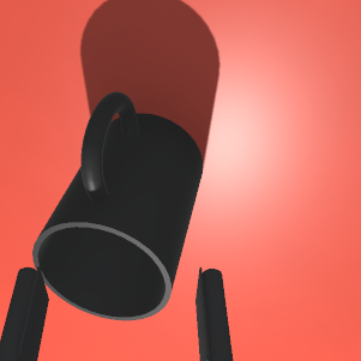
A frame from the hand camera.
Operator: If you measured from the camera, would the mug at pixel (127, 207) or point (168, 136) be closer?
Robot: That would be the mug at pixel (127, 207).
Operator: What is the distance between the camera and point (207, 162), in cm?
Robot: The camera is 29.8 cm from point (207, 162).
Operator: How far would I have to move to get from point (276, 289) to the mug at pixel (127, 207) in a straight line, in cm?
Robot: Around 18.8 cm, point to point.
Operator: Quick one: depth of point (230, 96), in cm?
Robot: 26.6 cm from the camera.
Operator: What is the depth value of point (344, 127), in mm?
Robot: 265 mm, roughly.
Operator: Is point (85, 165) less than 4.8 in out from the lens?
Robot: no
